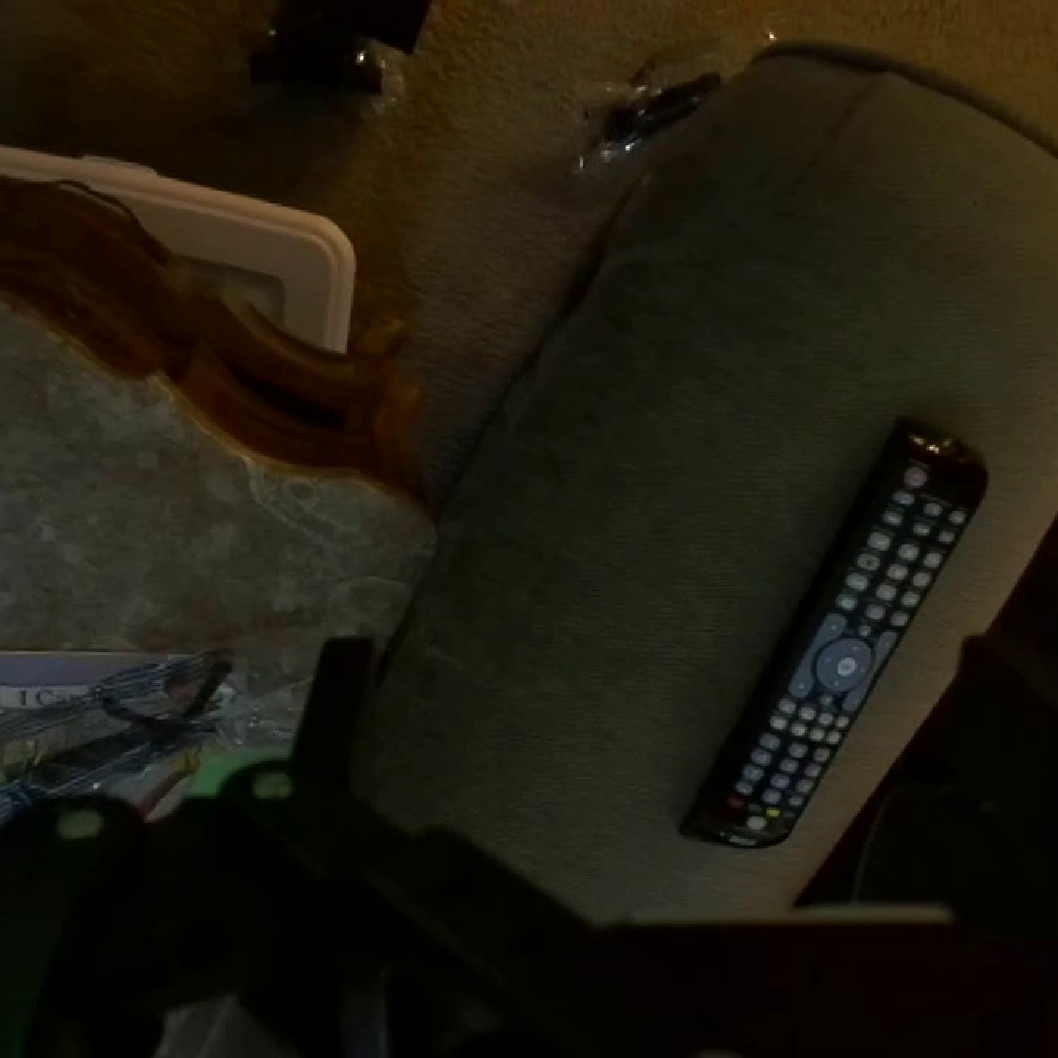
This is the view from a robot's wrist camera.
[request] With pixel x increasing to the right, is the black remote's x-coordinate minus the image centre's x positive or negative?
[reply] positive
[request] Someone facing the camera is told to glance toward the black remote. With 12 o'clock straight ahead, should they glance nearer 3 o'clock or 9 o'clock?
[reply] 9 o'clock
